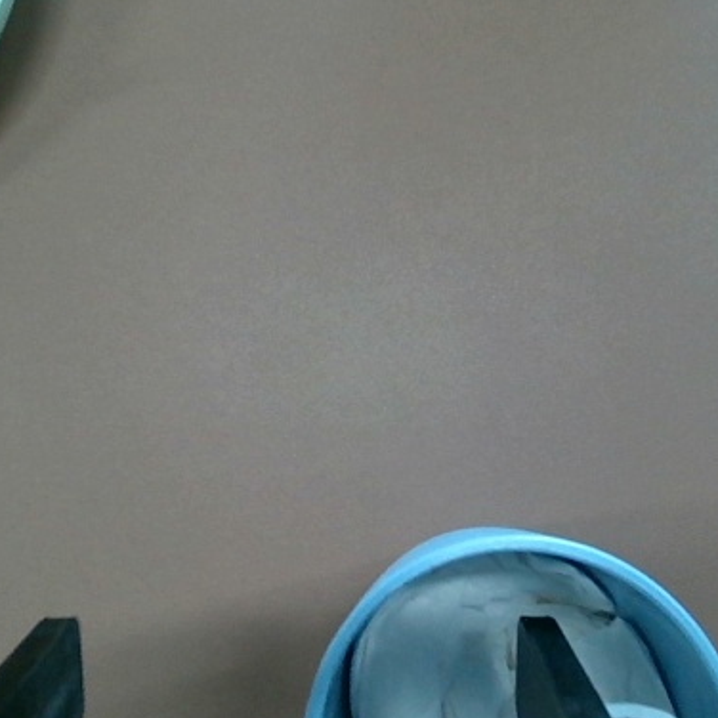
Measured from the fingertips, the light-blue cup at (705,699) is 90 mm away.
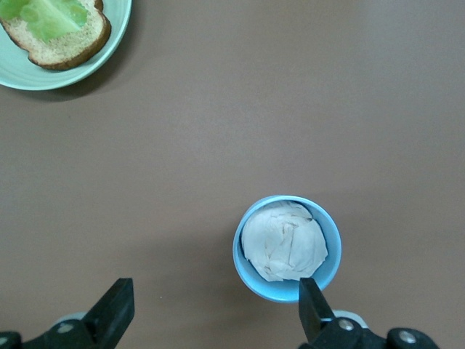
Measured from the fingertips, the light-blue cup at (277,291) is 72 mm away.
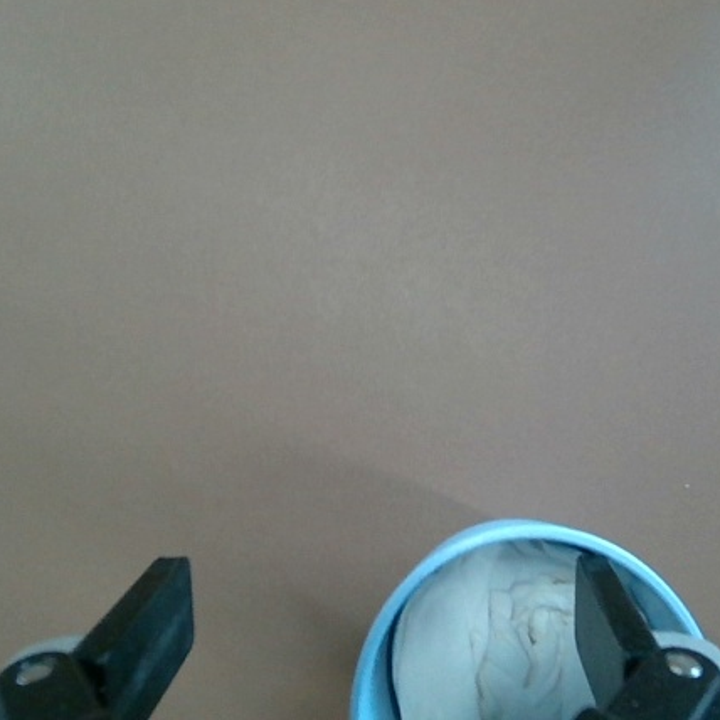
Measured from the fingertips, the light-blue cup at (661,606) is 100 mm away.
